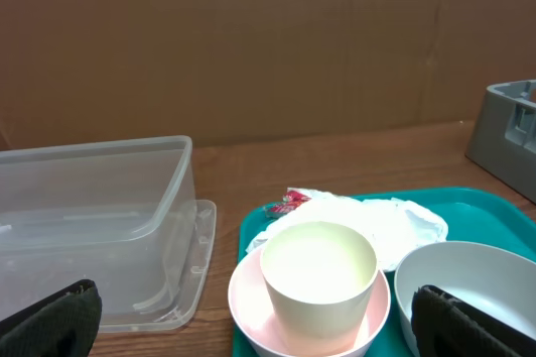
Question: If a plan requires the white cup at (318,256) to be left of the gripper in the camera view, is that requirement met?
Answer: no

Question: Would a small rightward shift of the gripper, as seen by the wrist camera, take it toward or away from the white cup at (318,256)?
Answer: toward

Question: Want the white napkin at (401,227) farther from the image centre? Push it from which side, left or right?
Answer: left

